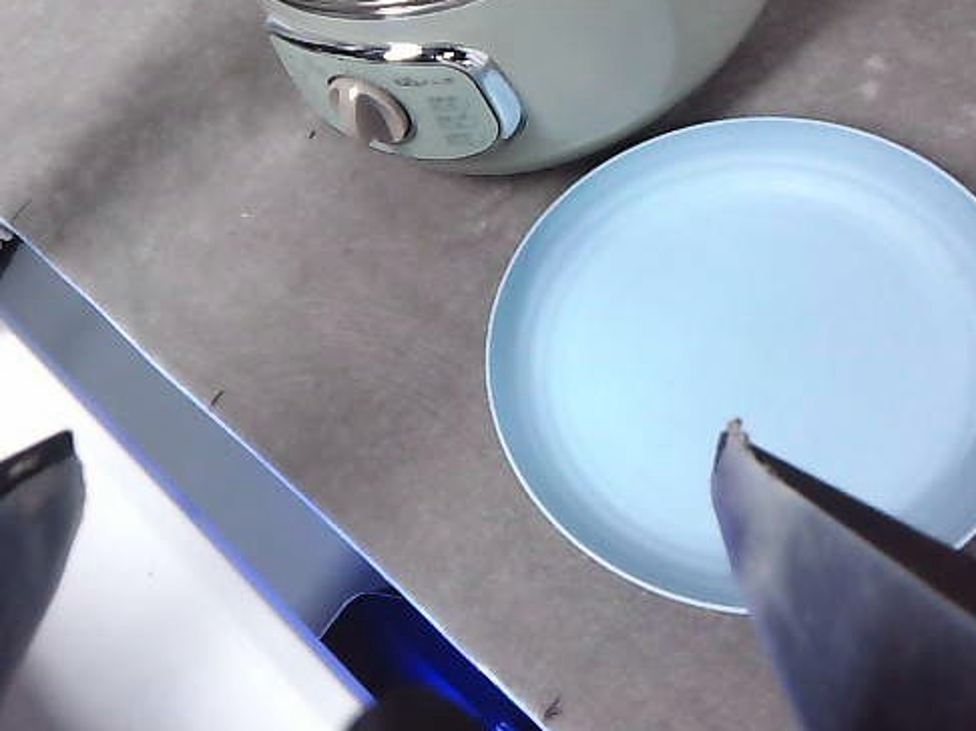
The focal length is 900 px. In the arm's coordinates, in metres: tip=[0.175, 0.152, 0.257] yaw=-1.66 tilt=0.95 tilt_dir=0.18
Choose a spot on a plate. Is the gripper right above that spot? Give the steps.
Plate: pixel (758, 354)
Spot straight below the gripper: (627, 675)
Offset right in the image ≈ 0.067 m
Offset up in the image ≈ 0.115 m
Image right, in the arm's axes = (cos(yaw), sin(yaw)) = (cos(-1.66), sin(-1.66)) = (-0.089, -0.996)
Image up, in the arm's axes = (-sin(yaw), cos(yaw)) = (0.996, -0.089)
Move = offset right × image right + offset up × image up = 0.067 × (-0.089, -0.996) + 0.115 × (0.996, -0.089) = (0.109, -0.077) m
Target = tip + move = (0.175, 0.152) + (0.109, -0.077) = (0.284, 0.075) m
Length of the move = √(0.109² + (-0.077)²) = 0.133 m
Lined up (within 0.02 m)? 0.133 ≥ 0.02, so no
